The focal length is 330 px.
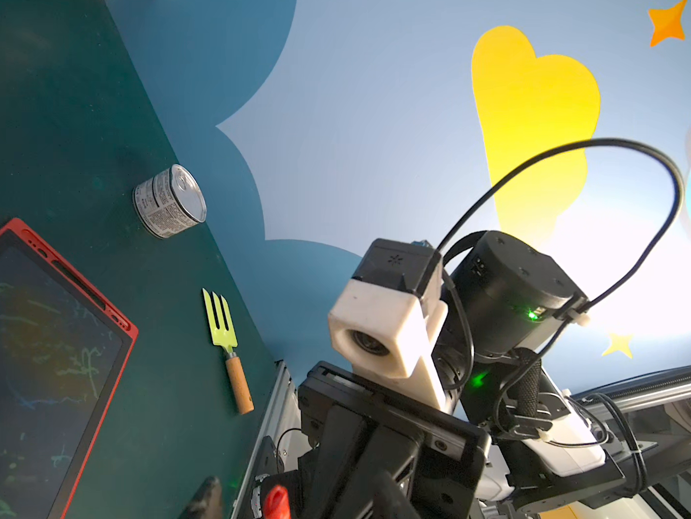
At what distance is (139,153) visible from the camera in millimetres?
437

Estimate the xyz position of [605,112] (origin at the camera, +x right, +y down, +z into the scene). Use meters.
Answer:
(0.407, -0.214, 0.616)

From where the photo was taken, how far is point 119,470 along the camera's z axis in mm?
244

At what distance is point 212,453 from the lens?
36.7 cm

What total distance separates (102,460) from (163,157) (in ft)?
1.351

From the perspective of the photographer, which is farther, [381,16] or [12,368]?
[381,16]

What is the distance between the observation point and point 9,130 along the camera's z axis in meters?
0.258

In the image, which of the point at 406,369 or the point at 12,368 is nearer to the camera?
the point at 406,369

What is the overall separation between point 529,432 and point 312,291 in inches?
17.34

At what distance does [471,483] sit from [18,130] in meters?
0.422

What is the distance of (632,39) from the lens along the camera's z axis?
594mm

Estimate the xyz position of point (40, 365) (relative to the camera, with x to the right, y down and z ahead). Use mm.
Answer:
(-228, 73, 211)

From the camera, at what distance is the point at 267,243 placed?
0.622 meters

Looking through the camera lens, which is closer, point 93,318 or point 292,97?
point 93,318

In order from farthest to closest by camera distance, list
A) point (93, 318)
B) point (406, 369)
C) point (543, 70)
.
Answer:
point (543, 70)
point (93, 318)
point (406, 369)

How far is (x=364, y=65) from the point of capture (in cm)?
57.2

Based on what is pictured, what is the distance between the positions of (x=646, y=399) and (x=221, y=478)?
78.4 centimetres

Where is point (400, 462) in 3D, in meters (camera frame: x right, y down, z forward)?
(0.024, 0.086, 0.147)

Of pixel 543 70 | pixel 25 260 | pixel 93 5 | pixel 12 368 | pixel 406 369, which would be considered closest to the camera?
pixel 406 369

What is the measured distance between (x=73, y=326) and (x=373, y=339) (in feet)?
0.876

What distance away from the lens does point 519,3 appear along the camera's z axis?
22.49 inches

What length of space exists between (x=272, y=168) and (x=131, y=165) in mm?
238

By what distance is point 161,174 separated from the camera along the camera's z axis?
1.276 ft
